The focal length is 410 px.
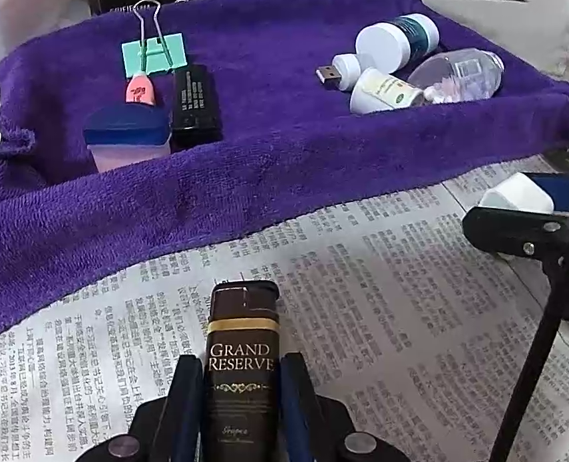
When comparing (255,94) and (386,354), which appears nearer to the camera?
(386,354)

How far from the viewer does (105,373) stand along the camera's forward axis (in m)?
0.118

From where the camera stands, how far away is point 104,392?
114mm

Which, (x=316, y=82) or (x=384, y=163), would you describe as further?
(x=316, y=82)

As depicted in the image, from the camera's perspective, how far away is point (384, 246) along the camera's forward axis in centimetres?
16.4

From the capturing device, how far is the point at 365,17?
32.9 centimetres

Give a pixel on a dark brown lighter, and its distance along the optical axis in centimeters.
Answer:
[243, 404], 10.7 centimeters

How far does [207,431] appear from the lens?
0.334 feet

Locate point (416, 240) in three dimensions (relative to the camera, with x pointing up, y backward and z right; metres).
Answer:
(-0.003, -0.168, 0.057)

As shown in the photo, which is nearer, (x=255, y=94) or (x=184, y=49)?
(x=255, y=94)

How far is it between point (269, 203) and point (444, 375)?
0.296 feet

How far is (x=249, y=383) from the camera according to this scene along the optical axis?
0.110m

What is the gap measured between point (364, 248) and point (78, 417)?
122 millimetres

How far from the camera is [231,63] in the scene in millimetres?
263

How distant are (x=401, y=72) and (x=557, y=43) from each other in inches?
8.90

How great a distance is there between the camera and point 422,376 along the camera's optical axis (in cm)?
12.6

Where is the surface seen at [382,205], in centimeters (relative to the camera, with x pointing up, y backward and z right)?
(1.2, -18.0, 4.4)

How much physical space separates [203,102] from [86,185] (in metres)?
0.098
